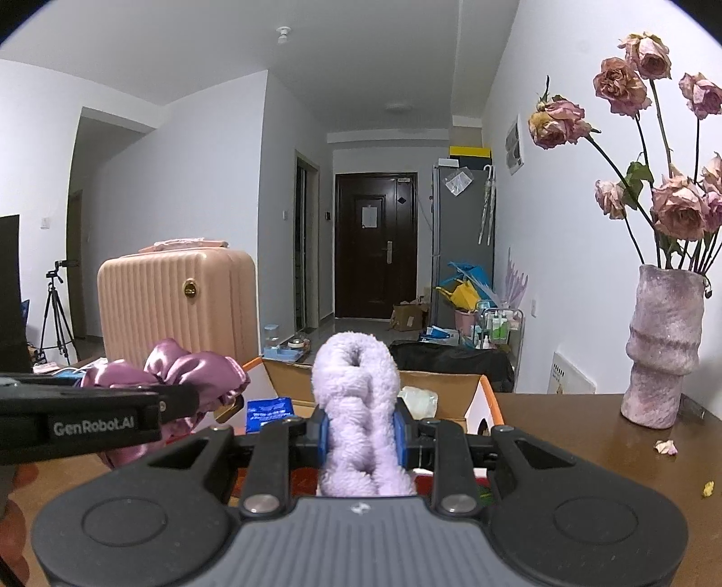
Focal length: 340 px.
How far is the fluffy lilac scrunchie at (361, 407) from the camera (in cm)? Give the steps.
Actual span ~ 3.0 cm
Edge pixels: (321, 417), (403, 412)
Span in pixels = sqrt((403 - 321)**2 + (417 - 412)**2) = 82 px
Distance from the camera = focal length * actual span / span in pixels = 340 * 3.0 / 82 = 12.4 cm
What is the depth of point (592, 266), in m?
0.995
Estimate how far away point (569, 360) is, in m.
1.184
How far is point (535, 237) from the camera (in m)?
1.650
